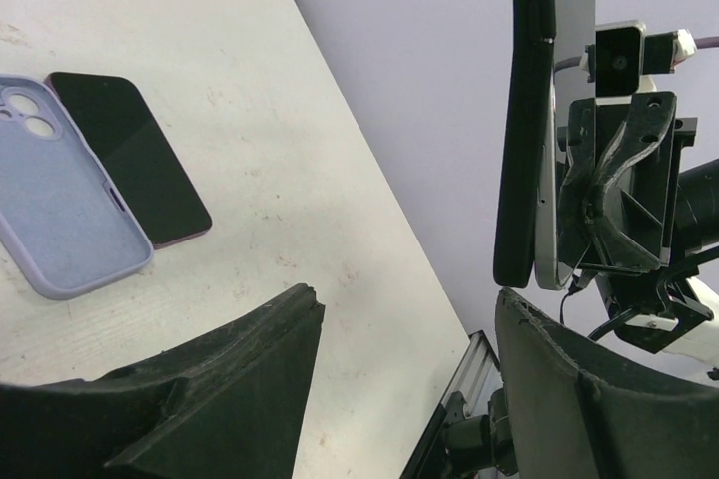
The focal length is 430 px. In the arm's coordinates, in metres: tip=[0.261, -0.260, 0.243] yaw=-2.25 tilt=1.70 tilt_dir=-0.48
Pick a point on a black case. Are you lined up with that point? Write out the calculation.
Black case: at (522, 150)
Going straight down, the gripper lands at: (55, 463)
Offset right in the image ≈ -0.018 m, ignoring height (the point only appears right of the landing spot because of the viewpoint)
Offset up in the image ≈ 0.015 m
Image right, in the arm's axes = (cos(yaw), sin(yaw)) = (cos(-2.25), sin(-2.25)) = (-0.628, -0.778)
Image up, in the arm's axes = (-sin(yaw), cos(yaw)) = (0.778, -0.628)
Move = offset right * image right + offset up * image up = -0.018 * (-0.628, -0.778) + 0.015 * (0.778, -0.628) = (0.023, 0.005) m
Target = tip + move = (0.261, -0.260) + (0.023, 0.005) = (0.284, -0.255) m
Distance to move = sqrt(0.023^2 + 0.005^2) = 0.024 m
Lined up (within 0.02 m)? 0.024 >= 0.02, so no
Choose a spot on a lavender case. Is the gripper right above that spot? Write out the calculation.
Lavender case: at (58, 209)
Going straight down, the gripper lands at: (55, 463)
Offset right in the image ≈ -0.092 m
Offset up in the image ≈ 0.130 m
Image right, in the arm's axes = (cos(yaw), sin(yaw)) = (cos(-2.25), sin(-2.25)) = (-0.628, -0.778)
Image up, in the arm's axes = (-sin(yaw), cos(yaw)) = (0.778, -0.628)
Move = offset right * image right + offset up * image up = -0.092 * (-0.628, -0.778) + 0.130 * (0.778, -0.628) = (0.159, -0.010) m
Target = tip + move = (0.261, -0.260) + (0.159, -0.010) = (0.420, -0.270) m
Distance to move = sqrt(0.159^2 + (-0.010)^2) = 0.159 m
Lined up (within 0.02 m)? 0.159 >= 0.02, so no
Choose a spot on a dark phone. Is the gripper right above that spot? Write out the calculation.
Dark phone: at (127, 155)
Going straight down, the gripper lands at: (55, 463)
Offset right in the image ≈ -0.091 m, ignoring height (the point only appears right of the landing spot because of the viewpoint)
Offset up in the image ≈ 0.204 m
Image right, in the arm's axes = (cos(yaw), sin(yaw)) = (cos(-2.25), sin(-2.25)) = (-0.628, -0.778)
Image up, in the arm's axes = (-sin(yaw), cos(yaw)) = (0.778, -0.628)
Move = offset right * image right + offset up * image up = -0.091 * (-0.628, -0.778) + 0.204 * (0.778, -0.628) = (0.216, -0.057) m
Target = tip + move = (0.261, -0.260) + (0.216, -0.057) = (0.477, -0.317) m
Distance to move = sqrt(0.216^2 + (-0.057)^2) = 0.223 m
Lined up (within 0.02 m)? 0.223 >= 0.02, so no
